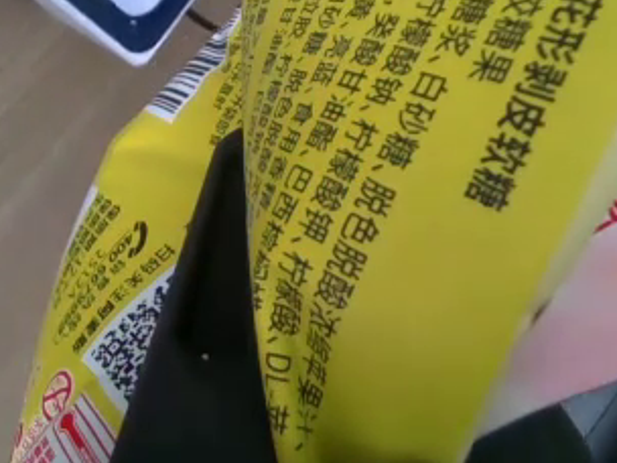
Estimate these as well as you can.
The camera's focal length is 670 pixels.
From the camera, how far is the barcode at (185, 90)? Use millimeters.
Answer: It's roughly 134 mm from the lens.
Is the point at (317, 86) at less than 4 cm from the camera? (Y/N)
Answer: N
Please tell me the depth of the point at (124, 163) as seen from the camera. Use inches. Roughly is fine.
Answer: I'd estimate 5 in.
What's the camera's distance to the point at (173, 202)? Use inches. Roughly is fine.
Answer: 5 in from the camera.
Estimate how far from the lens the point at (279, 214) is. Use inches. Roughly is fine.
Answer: The camera is 3 in from the point at (279, 214).
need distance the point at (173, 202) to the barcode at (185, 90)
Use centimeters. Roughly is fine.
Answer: Approximately 3 cm.
